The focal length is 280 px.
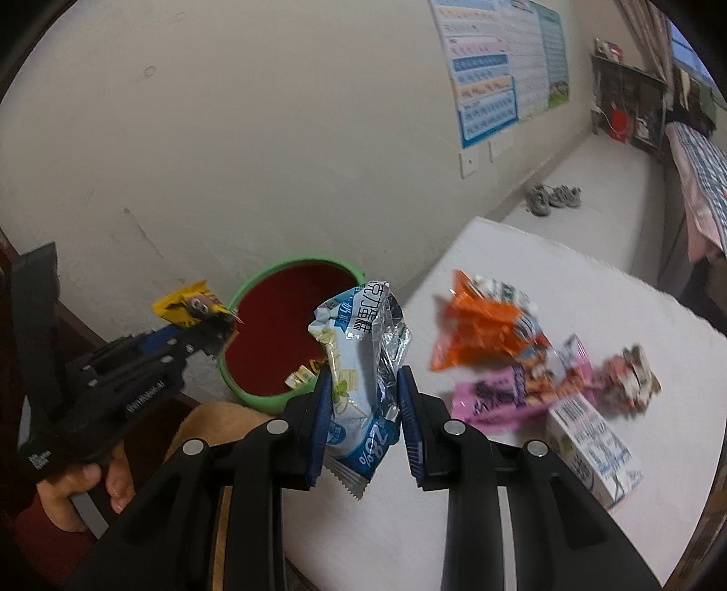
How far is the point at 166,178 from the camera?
1.097ft

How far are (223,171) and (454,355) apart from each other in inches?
17.71

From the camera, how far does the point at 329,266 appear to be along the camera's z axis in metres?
0.420

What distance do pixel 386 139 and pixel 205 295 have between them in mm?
545

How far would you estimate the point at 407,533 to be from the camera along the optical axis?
0.197m

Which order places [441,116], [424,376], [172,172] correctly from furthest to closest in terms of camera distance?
[441,116]
[172,172]
[424,376]

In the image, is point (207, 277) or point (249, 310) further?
point (207, 277)

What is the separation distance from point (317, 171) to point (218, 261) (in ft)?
0.847

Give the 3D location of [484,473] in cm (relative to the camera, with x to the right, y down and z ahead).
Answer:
(3.0, 4.2, 5.7)

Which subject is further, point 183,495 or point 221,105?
point 221,105

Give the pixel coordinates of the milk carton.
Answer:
[595, 454]

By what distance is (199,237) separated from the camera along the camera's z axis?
42.8 cm

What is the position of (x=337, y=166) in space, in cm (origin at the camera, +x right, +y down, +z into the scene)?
(-5.4, -28.5, 51.8)

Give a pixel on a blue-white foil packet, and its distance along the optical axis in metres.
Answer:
(363, 363), 0.115 metres

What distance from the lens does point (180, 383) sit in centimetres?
12.0

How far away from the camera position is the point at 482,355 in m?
0.267

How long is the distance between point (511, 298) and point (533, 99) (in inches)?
43.85

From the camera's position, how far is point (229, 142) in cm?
36.7

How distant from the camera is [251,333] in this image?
0.440m
